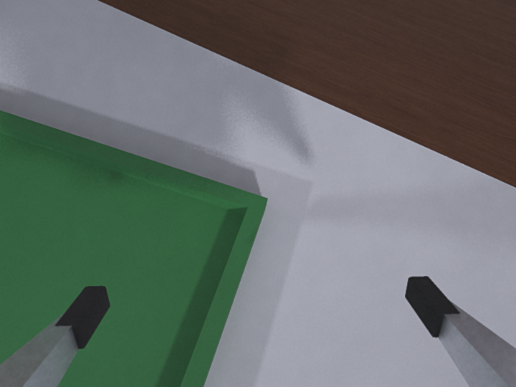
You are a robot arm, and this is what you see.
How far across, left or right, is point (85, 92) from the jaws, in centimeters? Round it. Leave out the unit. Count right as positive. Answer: -10
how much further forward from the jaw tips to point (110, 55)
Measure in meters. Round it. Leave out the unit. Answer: 0.14
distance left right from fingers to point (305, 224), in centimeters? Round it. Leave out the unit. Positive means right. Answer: 3
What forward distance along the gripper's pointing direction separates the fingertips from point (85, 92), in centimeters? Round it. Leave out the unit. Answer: 12
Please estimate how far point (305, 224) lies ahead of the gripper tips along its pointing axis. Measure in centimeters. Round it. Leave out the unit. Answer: 6
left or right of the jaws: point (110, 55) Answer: left
